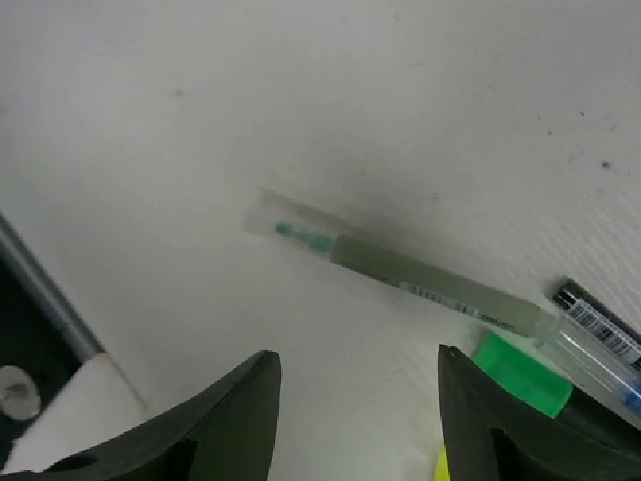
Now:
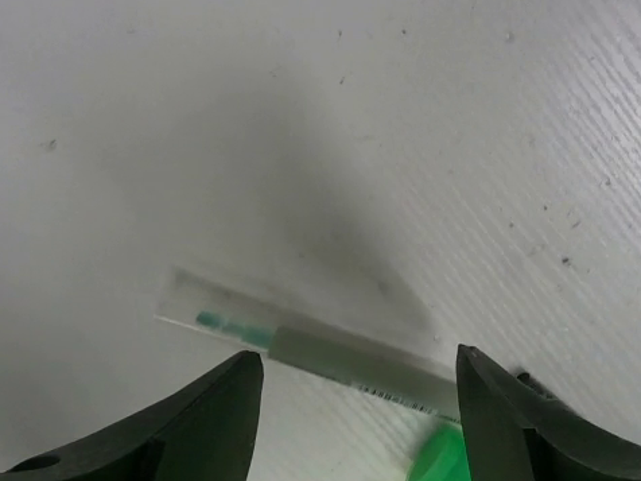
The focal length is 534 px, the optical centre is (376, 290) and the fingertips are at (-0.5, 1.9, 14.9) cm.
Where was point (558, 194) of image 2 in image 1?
[595, 100]
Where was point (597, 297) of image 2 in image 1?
[640, 200]
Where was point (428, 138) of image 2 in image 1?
[471, 57]
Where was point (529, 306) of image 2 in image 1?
[571, 212]
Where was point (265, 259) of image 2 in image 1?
[330, 174]
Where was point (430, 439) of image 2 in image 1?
[472, 342]
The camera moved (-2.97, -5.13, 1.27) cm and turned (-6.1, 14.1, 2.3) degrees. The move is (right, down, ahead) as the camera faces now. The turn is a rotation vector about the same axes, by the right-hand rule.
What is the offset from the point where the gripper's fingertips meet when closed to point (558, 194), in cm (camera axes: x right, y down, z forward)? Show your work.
In image 1: (595, 100)
Lens distortion: small
Corrected for the turn = (595, 100) rotated by (6.1, -14.1, -2.3) degrees = (450, 42)
Parallax in y = 42 - 194 = -152 px
Pixels from centre = 42 - 290 = -248 px
Depth = (focal length × move down - pixels from centre × move ahead) / parallax = (534 × (-5.13) - (-248) × 1.27) / (-152) = (-2739.42 - (-314.96)) / (-152) = -2424.46 / (-152) = 16.0 cm
Right of the camera = (x - centre x) × depth / focal length = (558 - 376) × 16.0 / 534 = 5.5 cm
Down from the camera = (y - centre y) × depth / focal length = (194 - 290) × 16.0 / 534 = -2.9 cm
Offset = (right, down, depth) - fingertips = (5.5, -2.9, 16.0) - (-0.5, 1.9, 14.9) = (6.0, -4.8, 1.1) cm
If I closed now, would that point be between the fingertips? no
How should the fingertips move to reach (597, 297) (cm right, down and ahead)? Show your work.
In image 1: (640, 200)
Lens distortion: small
Corrected for the turn = (640, 200) rotated by (6.1, -14.1, -2.3) degrees = (491, 143)
Parallax in y = 143 - 297 = -154 px
Pixels from centre = 143 - 290 = -147 px
Depth = (focal length × move down - pixels from centre × move ahead) / parallax = (534 × (-5.13) - (-147) × 1.27) / (-154) = (-2739.42 - (-186.69)) / (-154) = -2552.73 / (-154) = 16.6 cm
Right of the camera = (x - centre x) × depth / focal length = (597 - 376) × 16.6 / 534 = 6.9 cm
Down from the camera = (y - centre y) × depth / focal length = (297 - 290) × 16.6 / 534 = 0.2 cm
Offset = (right, down, depth) - fingertips = (6.9, 0.2, 16.6) - (-0.5, 1.9, 14.9) = (7.4, -1.7, 1.7) cm
If I closed now, would that point be between the fingertips? no
